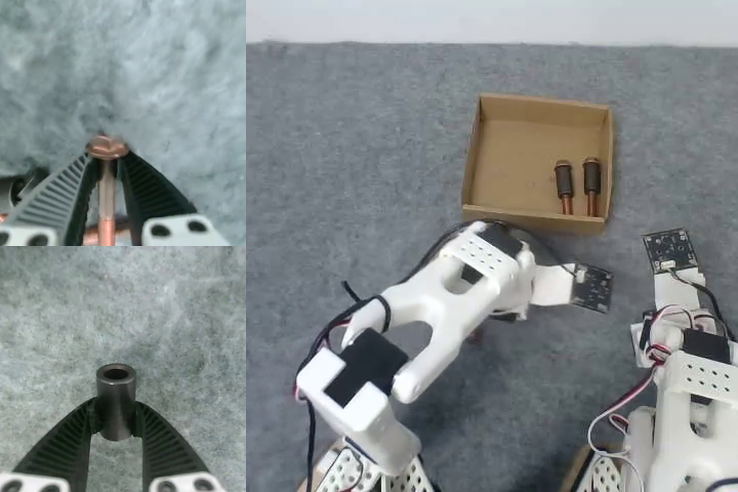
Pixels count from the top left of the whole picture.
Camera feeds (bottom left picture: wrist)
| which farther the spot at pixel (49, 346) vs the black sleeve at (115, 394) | the spot at pixel (49, 346) |
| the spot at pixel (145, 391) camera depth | 0.139 m |
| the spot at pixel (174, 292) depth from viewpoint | 0.135 m |
